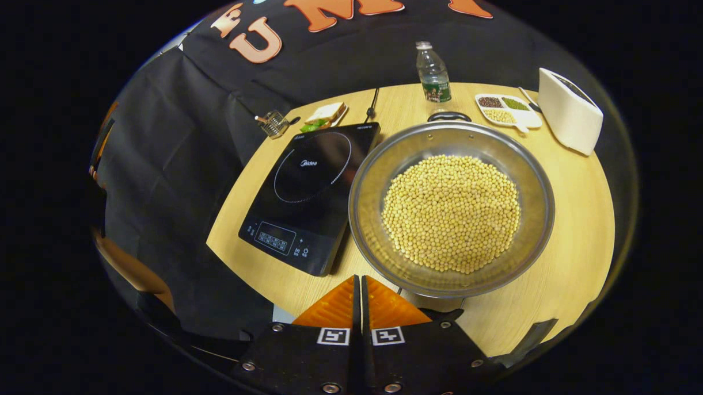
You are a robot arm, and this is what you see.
Prompt: I want to know how far the spot at <468, 308> is from the camera.
Response: 15.5cm

Prompt: Tell me if the spot at <377, 119> is farther away than the spot at <429, 154>. True or false?
Response: true

Prompt: Determine the distance from the spot at <253, 285> to the spot at <377, 119>.
Response: 53.6cm

Prompt: Who's farther from the camera here, the spot at <253, 285> or the spot at <453, 230>?
Response: the spot at <253, 285>

